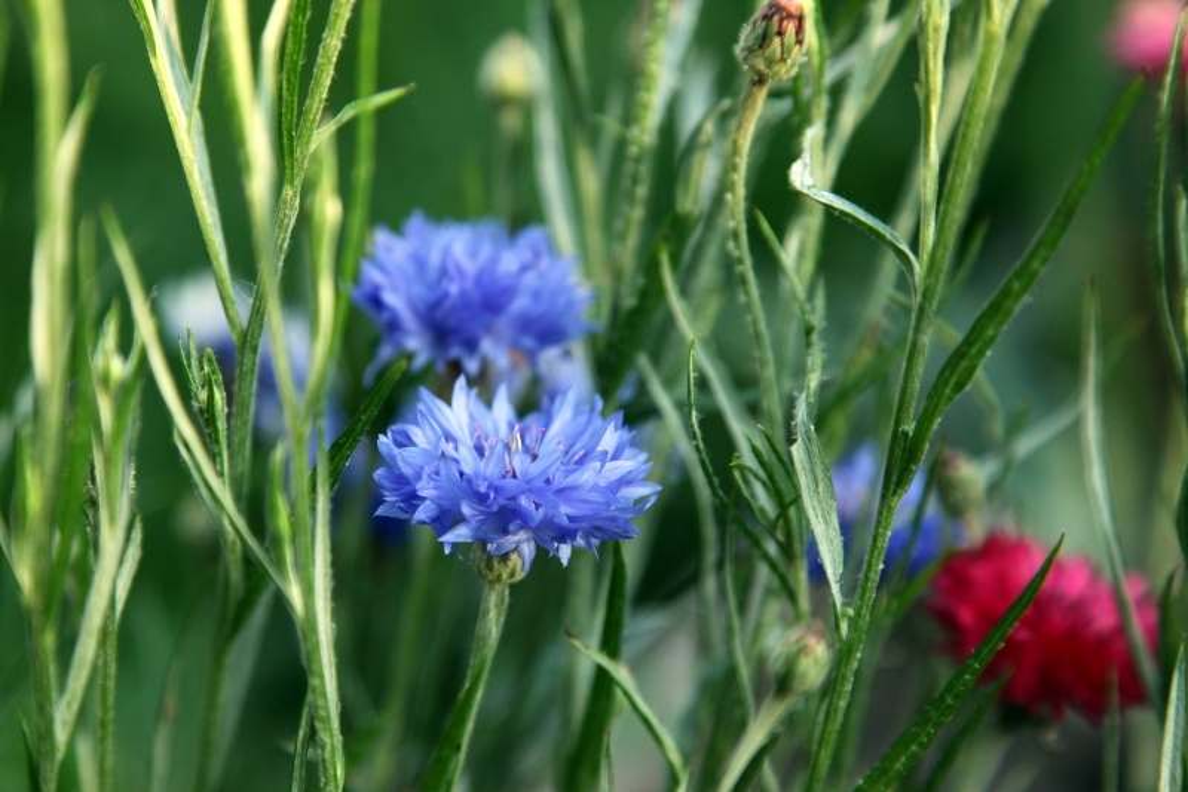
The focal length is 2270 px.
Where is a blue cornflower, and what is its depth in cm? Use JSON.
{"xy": [516, 474], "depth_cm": 35.2}
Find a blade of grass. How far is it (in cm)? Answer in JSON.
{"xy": [1105, 501], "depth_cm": 40.8}
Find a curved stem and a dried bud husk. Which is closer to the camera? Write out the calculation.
Curved stem: pixel (744, 248), depth ≈ 36.8 cm
Dried bud husk: pixel (960, 485), depth ≈ 44.4 cm
Depths: 36.8 < 44.4
Closer to the camera: curved stem
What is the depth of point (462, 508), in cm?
34.8
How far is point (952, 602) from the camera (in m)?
0.439
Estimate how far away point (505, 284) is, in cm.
42.5
